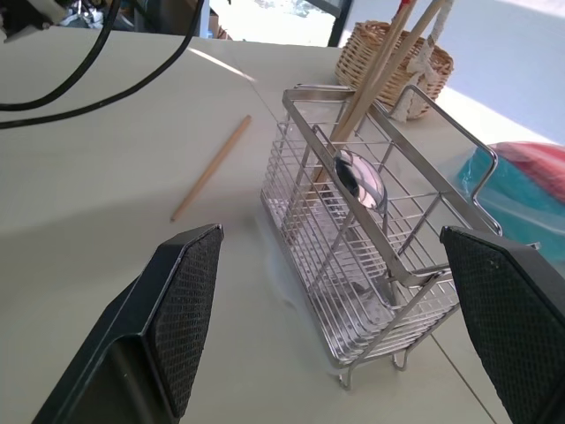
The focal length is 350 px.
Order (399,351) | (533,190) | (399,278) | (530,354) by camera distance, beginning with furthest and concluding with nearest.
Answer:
(533,190) → (399,351) → (399,278) → (530,354)

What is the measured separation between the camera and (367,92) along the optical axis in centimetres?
28.2

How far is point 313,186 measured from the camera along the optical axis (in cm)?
27.9

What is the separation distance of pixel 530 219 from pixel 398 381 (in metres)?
0.284

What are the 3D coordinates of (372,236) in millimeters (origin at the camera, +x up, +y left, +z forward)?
(-15, -57, 206)

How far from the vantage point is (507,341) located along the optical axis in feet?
0.229

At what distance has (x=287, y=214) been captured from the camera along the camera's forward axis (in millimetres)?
337

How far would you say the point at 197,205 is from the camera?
378 mm

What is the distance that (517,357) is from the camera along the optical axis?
6.7 centimetres

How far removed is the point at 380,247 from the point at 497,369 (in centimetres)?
12.9

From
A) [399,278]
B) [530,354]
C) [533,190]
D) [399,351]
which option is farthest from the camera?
[533,190]

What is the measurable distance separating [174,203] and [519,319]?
345 mm

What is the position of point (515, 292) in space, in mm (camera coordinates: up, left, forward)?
(-16, -47, 68)

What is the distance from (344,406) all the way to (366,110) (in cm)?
23.8

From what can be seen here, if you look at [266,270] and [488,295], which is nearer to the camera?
[488,295]

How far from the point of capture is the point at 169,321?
64mm

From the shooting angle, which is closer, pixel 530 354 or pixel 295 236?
pixel 530 354

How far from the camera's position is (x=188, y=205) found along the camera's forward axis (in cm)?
37.6

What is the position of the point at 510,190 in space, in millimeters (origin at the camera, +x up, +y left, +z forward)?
(27, -298, 439)

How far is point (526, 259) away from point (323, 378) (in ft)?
0.781

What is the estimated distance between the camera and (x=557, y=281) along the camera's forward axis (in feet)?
0.210

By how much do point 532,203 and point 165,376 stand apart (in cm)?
49.9

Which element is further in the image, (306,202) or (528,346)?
(306,202)
